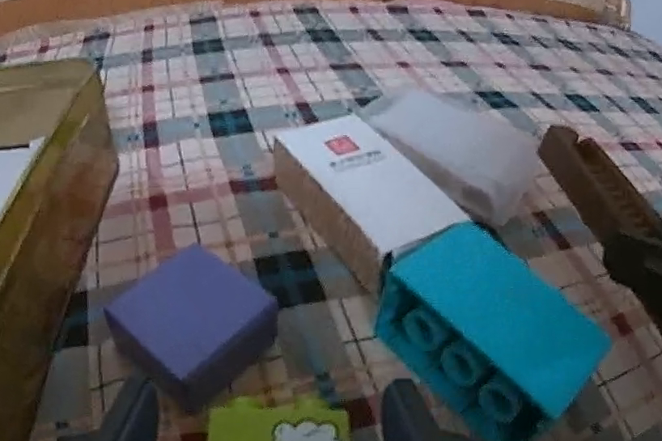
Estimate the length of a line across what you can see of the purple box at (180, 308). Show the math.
True span ≈ 4.1 cm
Opposite edges: (146, 274), (243, 371)
Span in pixels = √((243 - 146)² + (371 - 274)²) = 137 px
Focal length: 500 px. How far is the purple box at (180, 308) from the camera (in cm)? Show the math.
Depth = focal length · true span / span in pixels = 500 · 4.1 / 137 = 15.0 cm
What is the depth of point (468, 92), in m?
0.277
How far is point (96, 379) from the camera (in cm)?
14.5
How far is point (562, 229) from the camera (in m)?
0.195
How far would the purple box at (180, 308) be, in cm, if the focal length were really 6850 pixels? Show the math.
Depth = focal length · true span / span in pixels = 6850 · 4.1 / 137 = 205.0 cm
